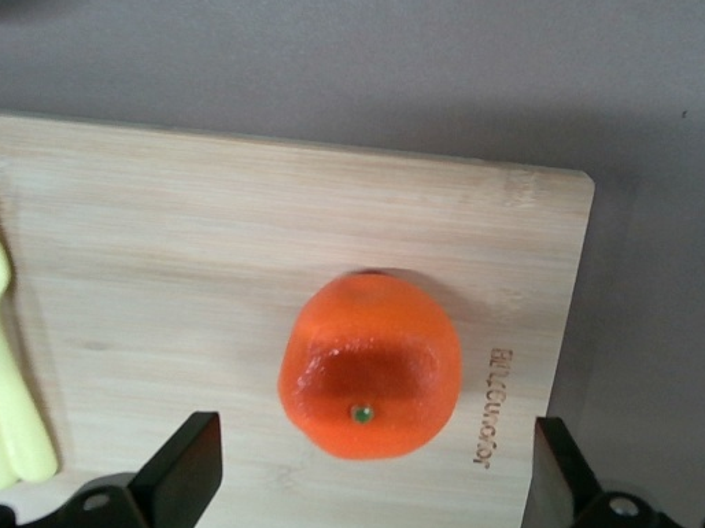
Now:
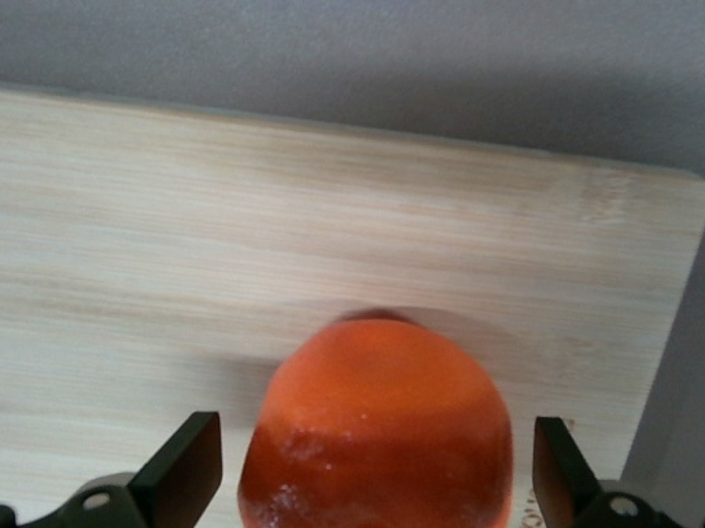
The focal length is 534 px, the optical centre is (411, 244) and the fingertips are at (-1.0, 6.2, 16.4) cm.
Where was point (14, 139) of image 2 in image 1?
[130, 158]
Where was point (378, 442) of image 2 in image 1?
[366, 342]
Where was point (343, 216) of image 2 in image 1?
[345, 205]
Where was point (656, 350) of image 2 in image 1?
[566, 298]
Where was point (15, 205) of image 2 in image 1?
[129, 202]
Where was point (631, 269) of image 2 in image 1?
[542, 239]
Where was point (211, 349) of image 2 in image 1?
[256, 300]
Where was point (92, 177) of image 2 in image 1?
[180, 183]
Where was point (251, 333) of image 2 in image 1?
[284, 289]
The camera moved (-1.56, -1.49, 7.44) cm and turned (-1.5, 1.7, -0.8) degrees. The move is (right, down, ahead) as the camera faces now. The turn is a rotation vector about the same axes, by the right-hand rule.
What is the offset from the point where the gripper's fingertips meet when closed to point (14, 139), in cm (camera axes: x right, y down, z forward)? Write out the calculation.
Same point in image 1: (130, 158)
Lens distortion: small
Corrected for the turn = (130, 158) rotated by (1.5, -1.7, 0.8) degrees = (109, 138)
Shift in x = 109 − 14 = 95 px
Pixels from centre = 109 − 411 = -302 px
Depth = (focal length × move right − pixels from centre × move ahead) ÷ shift = (534 × (-1.56) − (-302) × 7.44) ÷ 95 = (-833.04 − (-2246.88)) ÷ 95 = 1413.84 ÷ 95 = 14.9 cm
Right of the camera = (x − centre x) × depth ÷ focal length = (14 − 411) × 14.9 ÷ 534 = -11.1 cm
Down from the camera = (y − centre y) × depth ÷ focal length = (139 − 244) × 14.9 ÷ 534 = -2.9 cm
From the fingertips = (right, down, depth) − fingertips = (-11.1, -2.9, 14.9) − (-1.0, 6.2, 16.4) = (-10.1, -9.1, -1.5) cm
Between the fingers? no
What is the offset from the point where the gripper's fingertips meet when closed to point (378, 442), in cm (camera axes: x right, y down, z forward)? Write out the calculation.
Same point in image 1: (366, 342)
Lens distortion: small
Corrected for the turn = (366, 342) rotated by (1.5, -1.7, 0.8) degrees = (349, 327)
Shift in y = 327 − 442 = -115 px
Pixels from centre = 327 − 244 = 83 px
Depth = (focal length × move down − pixels from centre × move ahead) ÷ shift = (534 × (-1.49) − 83 × 7.44) ÷ (-115) = (-795.66 − 617.52) ÷ (-115) = -1413.18 ÷ (-115) = 12.3 cm
Right of the camera = (x − centre x) × depth ÷ focal length = (378 − 411) × 12.3 ÷ 534 = -0.8 cm
Down from the camera = (y − centre y) × depth ÷ focal length = (442 − 244) × 12.3 ÷ 534 = 4.6 cm
From the fingertips = (right, down, depth) − fingertips = (-0.8, 4.6, 12.3) − (-1.0, 6.2, 16.4) = (0.2, -1.6, -4.1) cm
Between the fingers? no
